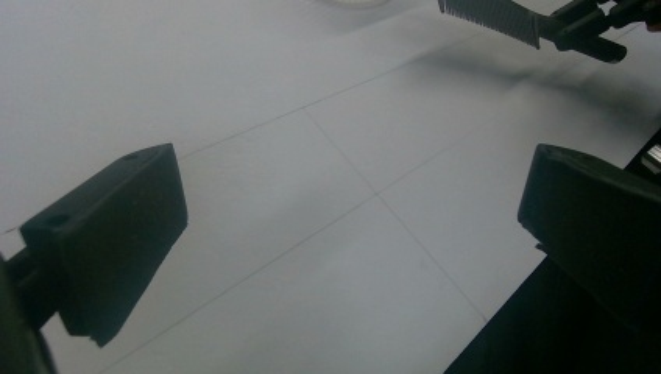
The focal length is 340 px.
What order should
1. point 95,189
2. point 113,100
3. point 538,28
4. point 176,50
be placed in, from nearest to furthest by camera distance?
1. point 95,189
2. point 113,100
3. point 176,50
4. point 538,28

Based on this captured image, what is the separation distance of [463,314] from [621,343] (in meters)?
0.108

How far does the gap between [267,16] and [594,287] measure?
0.333 metres

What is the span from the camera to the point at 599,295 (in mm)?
68

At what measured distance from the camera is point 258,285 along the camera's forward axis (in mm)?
193

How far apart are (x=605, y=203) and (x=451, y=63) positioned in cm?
31.5

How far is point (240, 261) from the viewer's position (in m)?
0.198

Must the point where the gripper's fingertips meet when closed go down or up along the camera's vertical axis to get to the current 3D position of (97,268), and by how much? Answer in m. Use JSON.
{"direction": "down", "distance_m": 0.019}

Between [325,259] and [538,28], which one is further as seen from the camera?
[538,28]

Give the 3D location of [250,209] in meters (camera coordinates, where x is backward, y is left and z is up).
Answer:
(-0.217, 0.051, -0.014)

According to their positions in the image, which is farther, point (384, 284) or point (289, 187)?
point (289, 187)

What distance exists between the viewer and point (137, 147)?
0.729ft

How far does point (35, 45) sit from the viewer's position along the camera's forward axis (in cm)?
24.8

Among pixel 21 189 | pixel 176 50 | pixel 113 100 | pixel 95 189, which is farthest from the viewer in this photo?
pixel 176 50

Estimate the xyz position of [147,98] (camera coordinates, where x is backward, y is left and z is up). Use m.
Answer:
(-0.245, 0.133, 0.064)

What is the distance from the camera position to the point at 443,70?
33.4 cm

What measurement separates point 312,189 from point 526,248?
0.162 meters

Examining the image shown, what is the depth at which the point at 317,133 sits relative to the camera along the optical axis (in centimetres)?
26.1

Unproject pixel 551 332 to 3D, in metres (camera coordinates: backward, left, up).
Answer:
(-0.217, -0.143, -0.094)

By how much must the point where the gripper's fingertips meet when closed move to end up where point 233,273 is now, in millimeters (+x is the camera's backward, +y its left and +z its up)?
(-86, 61, -54)

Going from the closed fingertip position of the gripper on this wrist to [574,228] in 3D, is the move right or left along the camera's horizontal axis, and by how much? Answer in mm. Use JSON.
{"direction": "right", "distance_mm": 48}

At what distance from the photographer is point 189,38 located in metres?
0.286

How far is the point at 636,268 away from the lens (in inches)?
2.40

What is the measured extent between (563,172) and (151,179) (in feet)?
0.298

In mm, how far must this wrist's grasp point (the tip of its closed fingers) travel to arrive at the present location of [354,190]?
134

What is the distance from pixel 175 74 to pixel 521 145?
0.299 meters

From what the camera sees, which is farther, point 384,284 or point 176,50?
point 176,50
